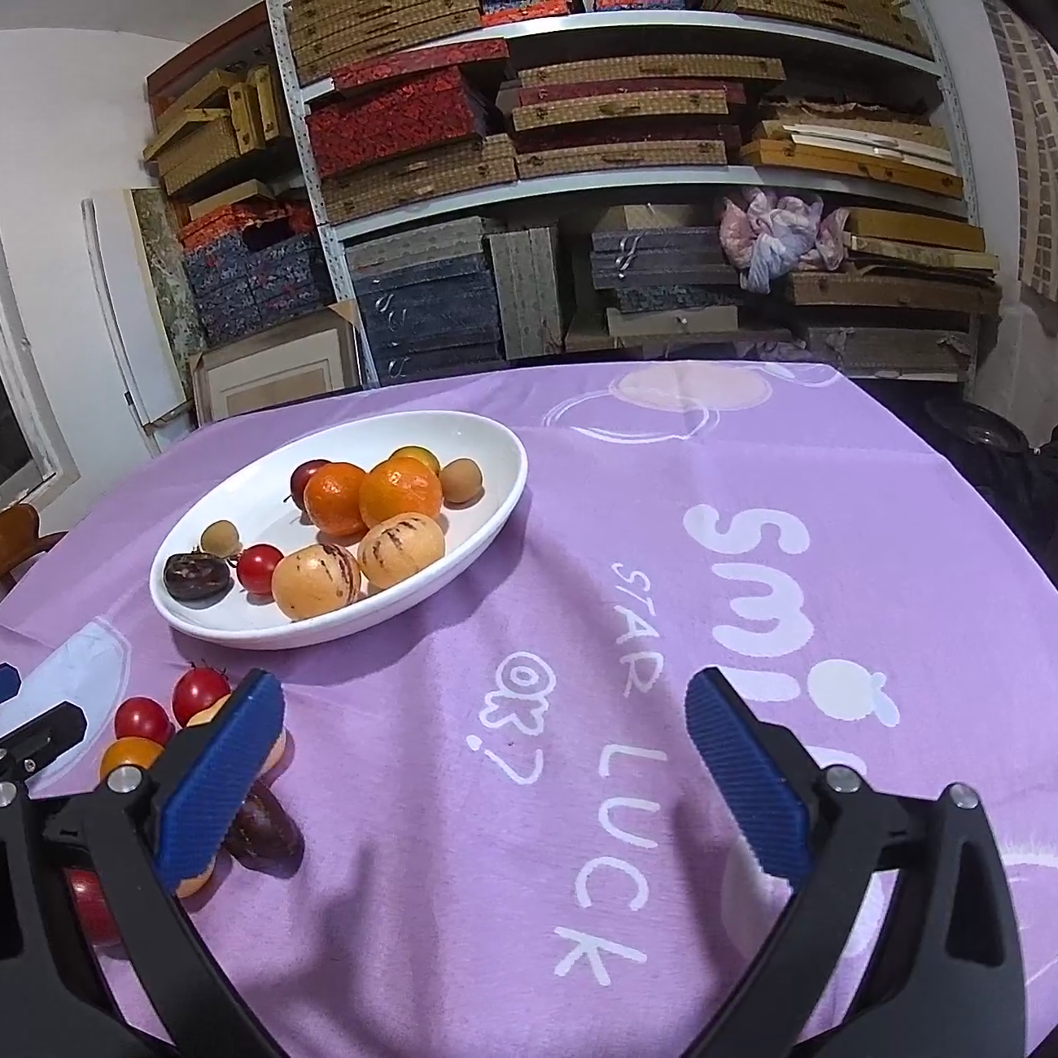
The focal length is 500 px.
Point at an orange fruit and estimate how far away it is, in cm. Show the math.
Location: (398, 487)
Endpoints: (359, 495), (439, 484)
Apparent size = √((439 - 359)² + (495 - 484)²) = 81 px
Actual size ≈ 4.7 cm
Depth = focal length × actual size / apparent size = 500 × 4.7 / 81 = 29.0 cm
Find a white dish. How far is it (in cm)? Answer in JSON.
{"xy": [253, 497], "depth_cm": 37.5}
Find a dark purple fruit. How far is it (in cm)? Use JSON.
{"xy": [194, 574], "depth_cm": 26.3}
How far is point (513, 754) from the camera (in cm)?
17.4
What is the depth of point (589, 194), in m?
1.09
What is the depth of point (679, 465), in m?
0.32
